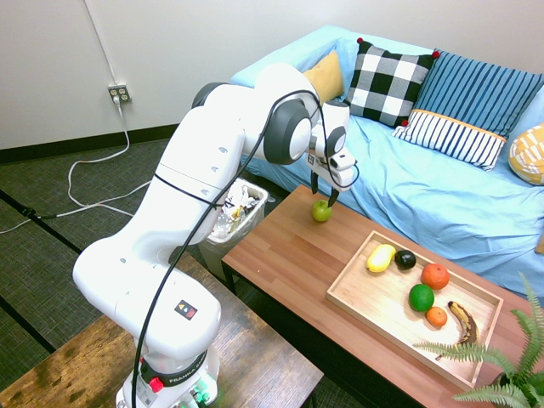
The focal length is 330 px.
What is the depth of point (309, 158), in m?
1.13
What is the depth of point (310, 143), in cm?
90.5
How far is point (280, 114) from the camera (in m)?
0.51
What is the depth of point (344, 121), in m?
0.94
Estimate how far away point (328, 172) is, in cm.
105.8
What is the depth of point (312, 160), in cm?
111.7
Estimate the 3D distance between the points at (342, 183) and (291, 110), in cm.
52.7
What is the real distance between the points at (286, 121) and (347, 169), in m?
0.53
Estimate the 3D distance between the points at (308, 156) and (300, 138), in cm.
61.3
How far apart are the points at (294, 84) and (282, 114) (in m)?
0.11
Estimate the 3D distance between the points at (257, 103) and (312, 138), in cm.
39.0
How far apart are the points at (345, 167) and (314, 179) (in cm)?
18.5
